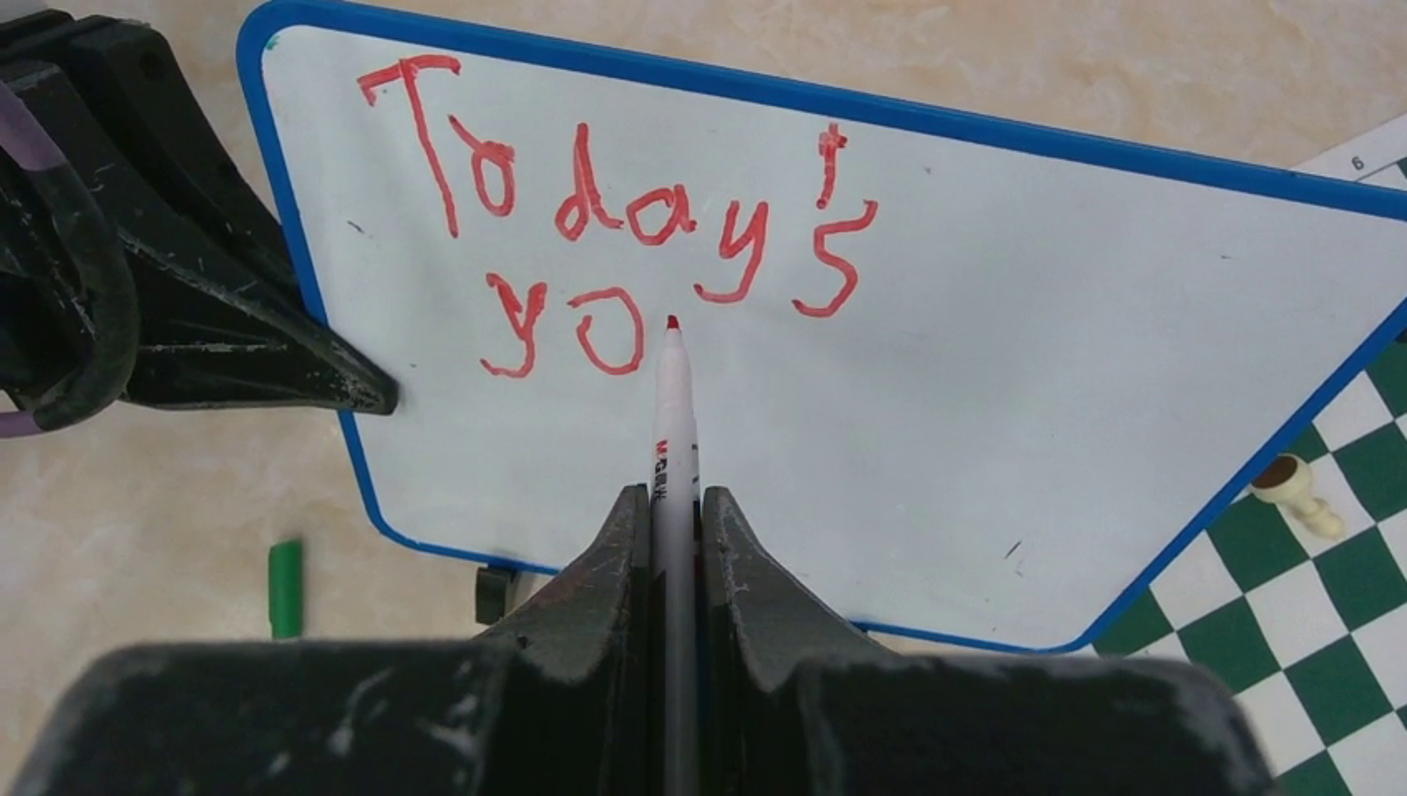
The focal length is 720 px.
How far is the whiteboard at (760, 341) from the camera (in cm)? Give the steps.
Physical size ≈ 29.9 cm
Edge pixels: (297, 261), (1294, 435)
Size in pixels = √((1294 - 297)² + (435 - 261)²) = 1012 px
Distance from the camera = focal length · physical size / size in pixels = 720 · 29.9 / 1012 = 21.3 cm
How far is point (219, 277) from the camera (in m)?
0.205
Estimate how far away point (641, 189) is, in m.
0.183
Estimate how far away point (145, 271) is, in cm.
19.7
